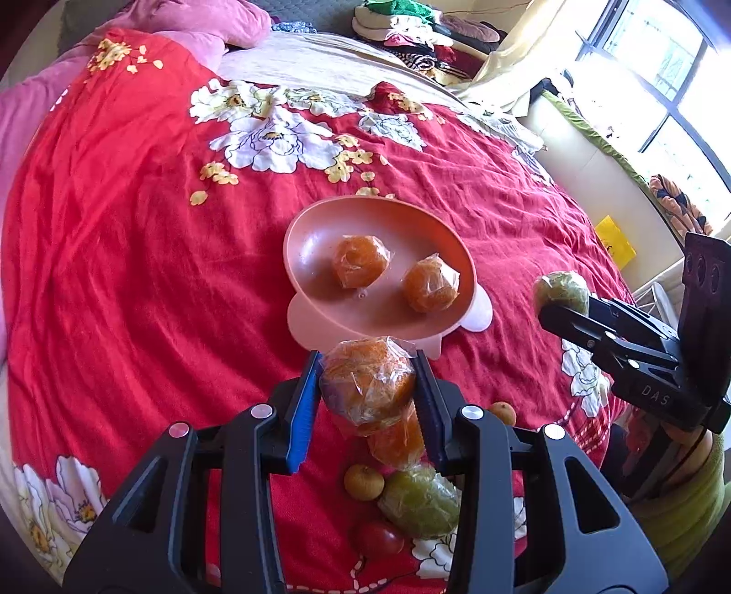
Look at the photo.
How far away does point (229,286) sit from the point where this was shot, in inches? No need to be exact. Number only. 7
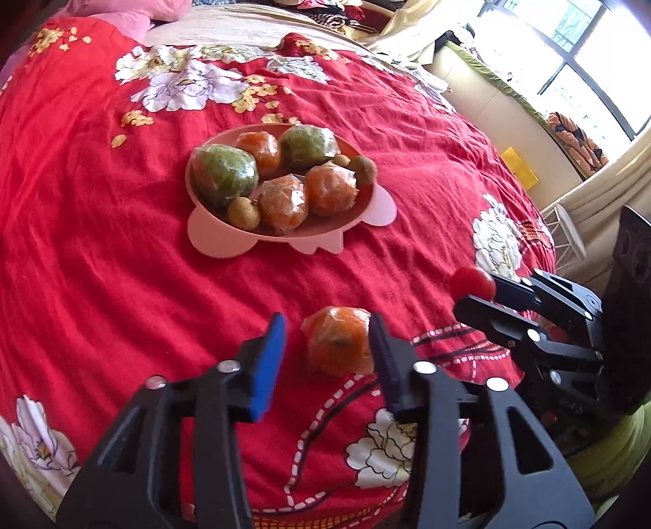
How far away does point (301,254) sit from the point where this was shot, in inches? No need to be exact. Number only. 7
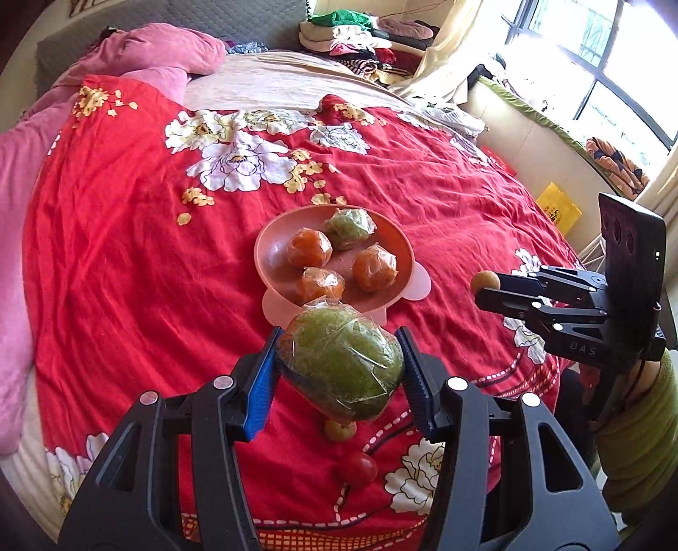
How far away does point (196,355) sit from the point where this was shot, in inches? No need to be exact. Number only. 7
